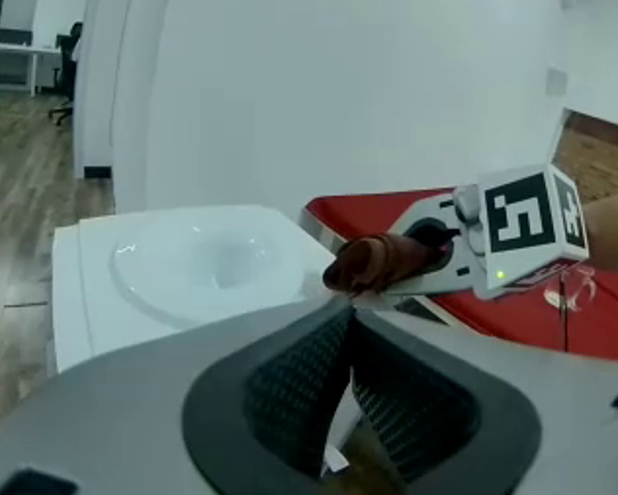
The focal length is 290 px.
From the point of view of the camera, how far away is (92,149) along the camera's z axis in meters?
1.884

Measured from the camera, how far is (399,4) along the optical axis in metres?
0.550

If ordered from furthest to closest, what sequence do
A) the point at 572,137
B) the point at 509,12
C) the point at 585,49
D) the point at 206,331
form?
the point at 572,137 → the point at 585,49 → the point at 509,12 → the point at 206,331

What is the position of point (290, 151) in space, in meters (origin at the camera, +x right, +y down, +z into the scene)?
(-0.044, -0.210, 0.632)

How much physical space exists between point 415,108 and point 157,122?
719 mm

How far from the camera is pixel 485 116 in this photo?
1.111 meters

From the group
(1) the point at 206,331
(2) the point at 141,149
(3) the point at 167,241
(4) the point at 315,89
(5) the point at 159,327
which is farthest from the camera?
(4) the point at 315,89

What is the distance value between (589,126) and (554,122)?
297 mm

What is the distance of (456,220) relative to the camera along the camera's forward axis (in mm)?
250

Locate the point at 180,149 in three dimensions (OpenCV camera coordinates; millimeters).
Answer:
(-233, -165, 494)

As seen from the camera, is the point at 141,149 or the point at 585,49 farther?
the point at 585,49

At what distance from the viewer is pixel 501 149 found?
142.8 centimetres

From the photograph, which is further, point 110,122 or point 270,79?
point 110,122

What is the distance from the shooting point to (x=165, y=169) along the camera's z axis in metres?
0.498

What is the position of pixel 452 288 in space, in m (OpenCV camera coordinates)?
(0.127, 0.041, 0.252)

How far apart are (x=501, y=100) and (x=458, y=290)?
141.1 cm

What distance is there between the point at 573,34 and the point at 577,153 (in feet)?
3.068

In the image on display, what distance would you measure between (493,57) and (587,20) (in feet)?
4.802

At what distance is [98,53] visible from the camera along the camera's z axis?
1.522 meters

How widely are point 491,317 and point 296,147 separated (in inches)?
20.58

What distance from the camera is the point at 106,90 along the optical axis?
5.548ft

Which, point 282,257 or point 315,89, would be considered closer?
point 282,257

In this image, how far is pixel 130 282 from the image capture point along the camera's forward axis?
0.737ft
